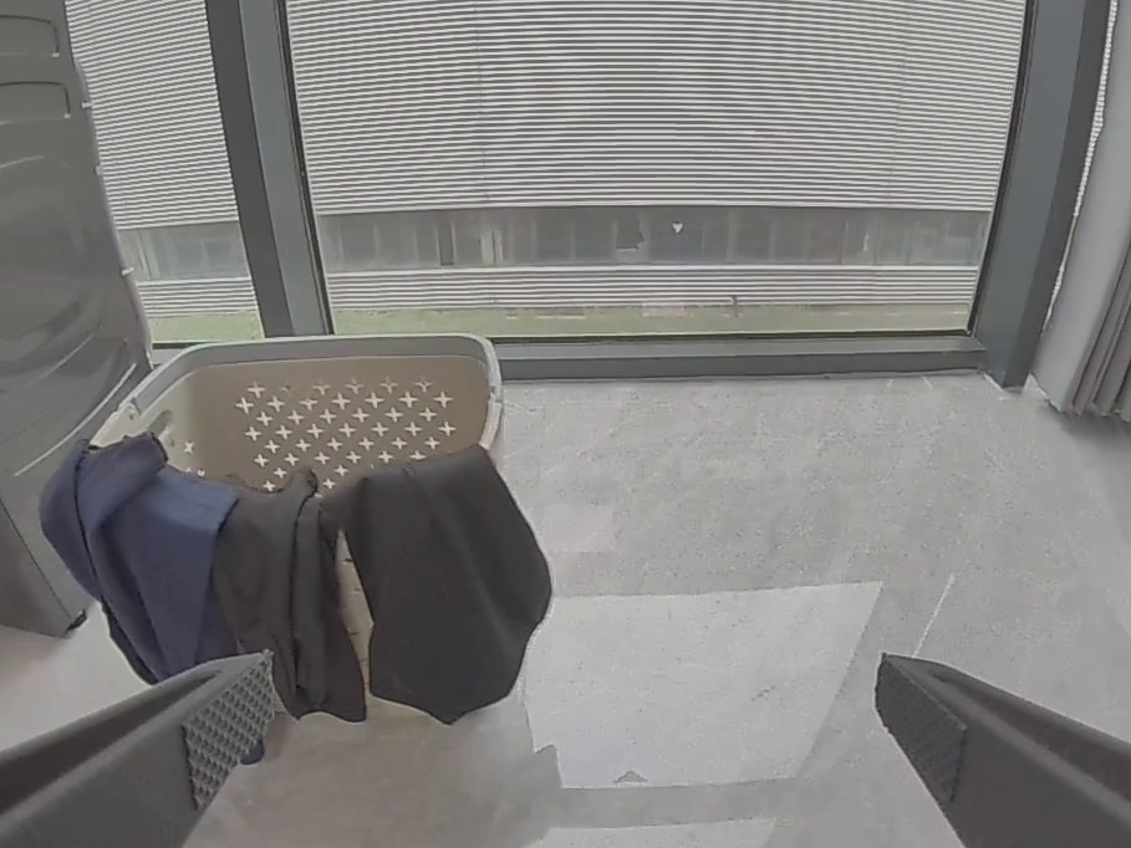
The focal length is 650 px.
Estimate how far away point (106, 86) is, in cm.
110.7
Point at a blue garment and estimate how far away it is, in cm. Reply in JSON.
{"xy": [128, 521], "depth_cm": 44.9}
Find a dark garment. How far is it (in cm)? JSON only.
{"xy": [444, 548], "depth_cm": 47.2}
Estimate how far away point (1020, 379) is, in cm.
120.8
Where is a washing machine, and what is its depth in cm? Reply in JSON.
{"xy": [4, 336], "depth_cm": 62.5}
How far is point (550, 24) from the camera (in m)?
1.088
